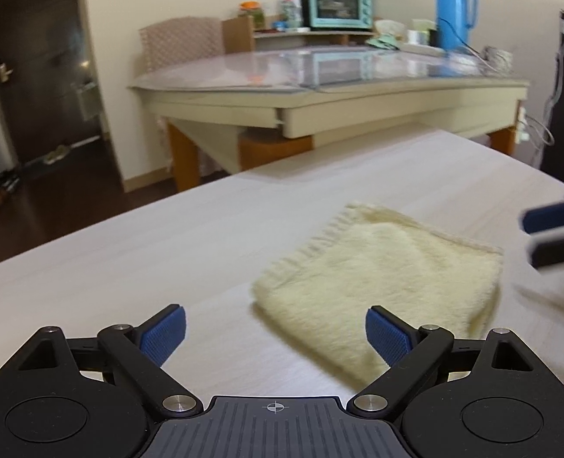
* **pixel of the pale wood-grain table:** column 122, row 257
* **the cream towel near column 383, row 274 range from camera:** 8in.
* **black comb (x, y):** Not in frame.
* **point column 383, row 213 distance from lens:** 11in.
